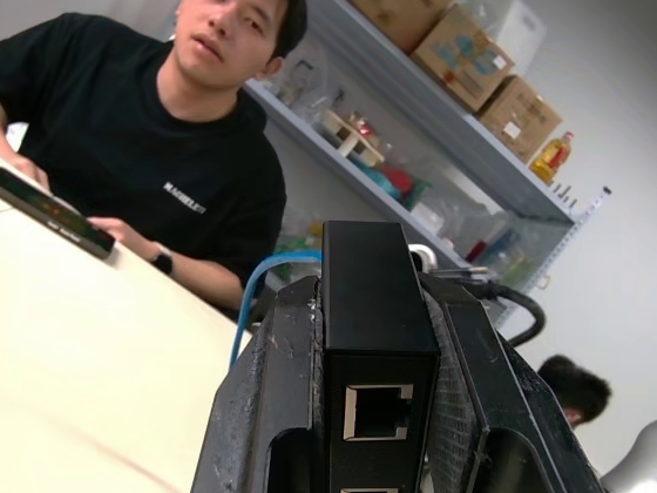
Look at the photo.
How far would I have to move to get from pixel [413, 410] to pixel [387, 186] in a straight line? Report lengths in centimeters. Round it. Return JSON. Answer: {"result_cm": 160}
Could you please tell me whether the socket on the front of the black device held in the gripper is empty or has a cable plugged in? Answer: Empty
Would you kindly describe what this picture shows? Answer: A gripper holds a black device with a network-style port beside a pale table, where a man in a black T-shirt sits in front of cluttered shelves, with another person's head visible at the lower right.
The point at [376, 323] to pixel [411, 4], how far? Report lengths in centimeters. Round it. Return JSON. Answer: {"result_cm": 144}
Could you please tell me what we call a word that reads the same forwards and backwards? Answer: A palindrome
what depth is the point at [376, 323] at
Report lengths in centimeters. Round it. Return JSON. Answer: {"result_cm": 7}
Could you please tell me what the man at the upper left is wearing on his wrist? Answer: He is wearing a dark wristwatch or band.
